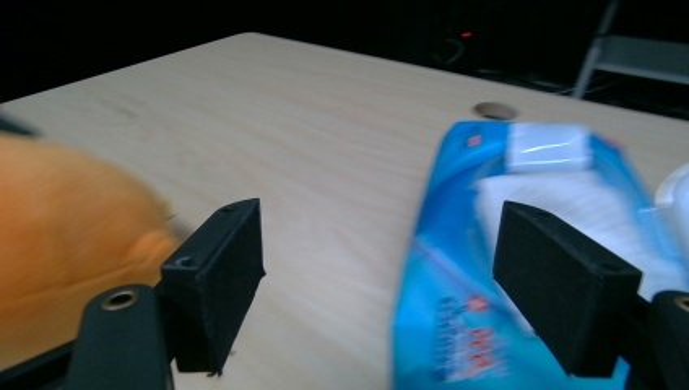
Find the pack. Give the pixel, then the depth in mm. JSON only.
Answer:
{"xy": [455, 324], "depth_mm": 138}

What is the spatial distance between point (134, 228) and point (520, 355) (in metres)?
0.183

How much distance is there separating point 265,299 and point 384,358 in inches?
3.14

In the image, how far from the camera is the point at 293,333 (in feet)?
0.657

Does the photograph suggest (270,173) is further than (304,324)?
Yes

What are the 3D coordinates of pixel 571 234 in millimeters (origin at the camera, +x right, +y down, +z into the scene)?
(51, 9, 79)

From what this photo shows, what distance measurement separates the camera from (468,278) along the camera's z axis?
154 mm

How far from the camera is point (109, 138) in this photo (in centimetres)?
39.7

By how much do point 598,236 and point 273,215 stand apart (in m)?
0.210

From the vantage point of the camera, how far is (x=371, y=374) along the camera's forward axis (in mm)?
180

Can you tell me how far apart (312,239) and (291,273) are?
3.3 cm

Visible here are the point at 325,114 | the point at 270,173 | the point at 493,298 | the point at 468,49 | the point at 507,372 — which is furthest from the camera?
the point at 468,49

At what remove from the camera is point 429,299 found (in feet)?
0.491

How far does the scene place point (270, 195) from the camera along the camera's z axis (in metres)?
0.301

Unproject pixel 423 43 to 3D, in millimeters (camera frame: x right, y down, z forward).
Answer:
(369, -708, 1641)

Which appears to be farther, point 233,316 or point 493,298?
point 493,298

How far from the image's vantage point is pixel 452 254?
0.164m

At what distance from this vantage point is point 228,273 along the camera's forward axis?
0.243ft
